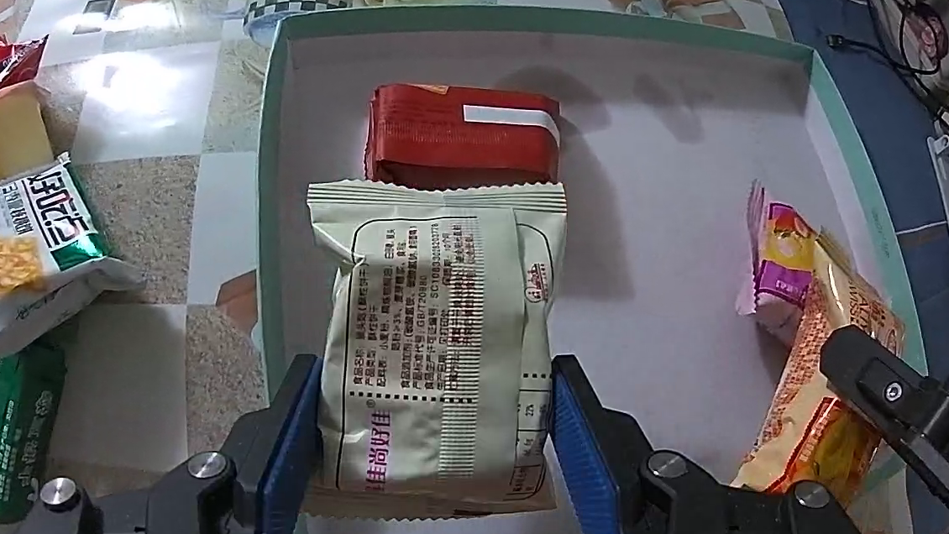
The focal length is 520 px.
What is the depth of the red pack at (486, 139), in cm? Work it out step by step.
Physical span ≈ 6.7 cm
Endpoints: (368, 134), (558, 143)
Span in the image = √((558 − 368)² + (143 − 134)²) = 190 px
Distance from the camera = focal length × physical span ÷ span in the image = 520 × 6.7 ÷ 190 = 18.3 cm
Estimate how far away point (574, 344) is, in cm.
18.1
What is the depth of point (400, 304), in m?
0.107
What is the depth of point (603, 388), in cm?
17.6
